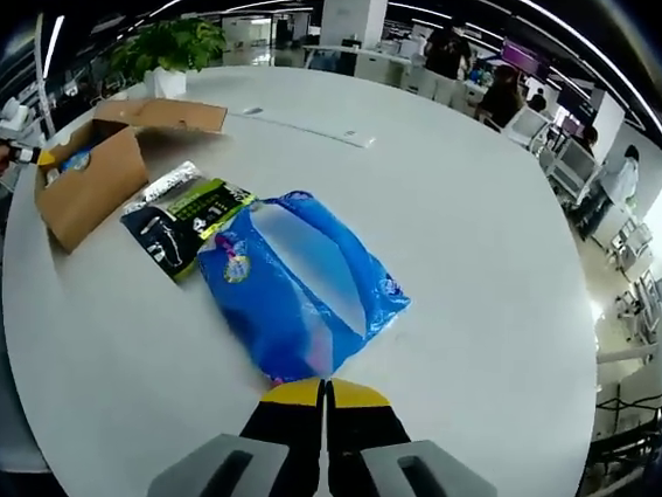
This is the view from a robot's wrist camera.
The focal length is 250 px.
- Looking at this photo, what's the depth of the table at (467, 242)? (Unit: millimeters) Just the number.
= 249
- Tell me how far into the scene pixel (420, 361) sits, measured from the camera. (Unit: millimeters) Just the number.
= 159
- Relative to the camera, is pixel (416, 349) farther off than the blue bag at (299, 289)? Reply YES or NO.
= YES
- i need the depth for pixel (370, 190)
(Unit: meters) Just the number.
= 0.285
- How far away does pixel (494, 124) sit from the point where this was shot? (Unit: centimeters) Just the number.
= 171.2
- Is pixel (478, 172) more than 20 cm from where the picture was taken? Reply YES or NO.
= YES
